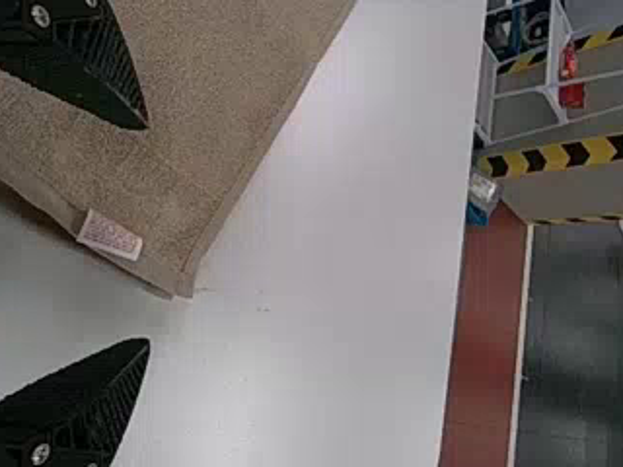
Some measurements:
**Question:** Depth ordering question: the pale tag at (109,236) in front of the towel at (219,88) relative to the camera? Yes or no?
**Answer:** yes

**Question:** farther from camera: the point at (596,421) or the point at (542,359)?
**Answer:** point at (596,421)

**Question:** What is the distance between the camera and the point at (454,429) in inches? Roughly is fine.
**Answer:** 81

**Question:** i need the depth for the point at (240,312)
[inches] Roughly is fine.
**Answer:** 11

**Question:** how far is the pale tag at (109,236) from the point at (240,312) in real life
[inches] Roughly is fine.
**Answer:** 4

